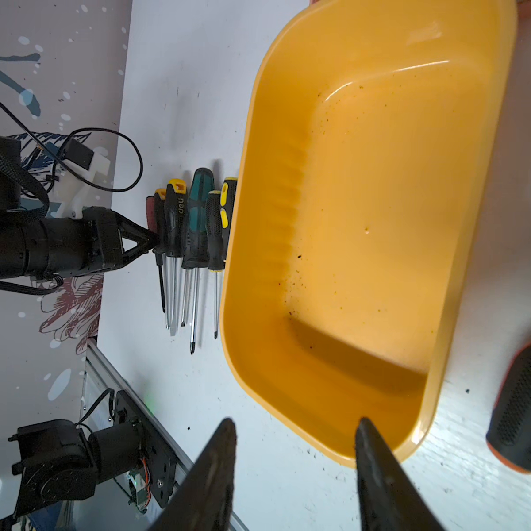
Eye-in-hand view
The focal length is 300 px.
For alignment with the mustard-yellow storage box at (x=371, y=230), would you move the gripper left or right?
(A) right
(B) left
A
What's the remaining forward stroke to the mustard-yellow storage box at (x=371, y=230)?
(A) 3 inches
(B) 6 inches
B
